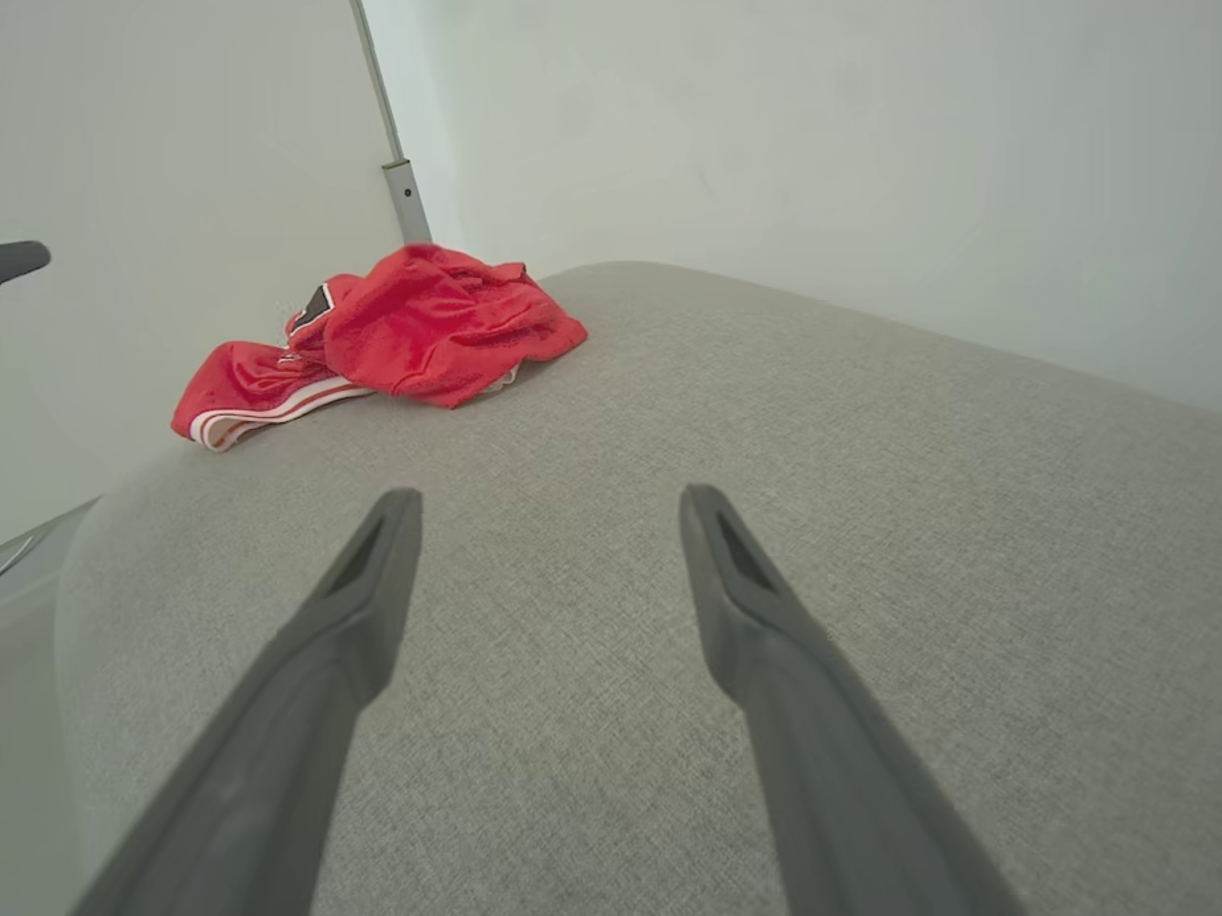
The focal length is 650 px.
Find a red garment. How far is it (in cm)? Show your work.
Location: (417, 331)
Opposite edges: (178, 433), (534, 282)
Apparent span = √((534 - 178)² + (433 - 282)²) = 387 px
Real span ≈ 24.4 cm
Distance = focal length · real span / apparent span = 650 · 24.4 / 387 = 41.0 cm
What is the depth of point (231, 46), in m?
0.82
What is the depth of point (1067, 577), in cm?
20.8
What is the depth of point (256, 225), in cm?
92.6
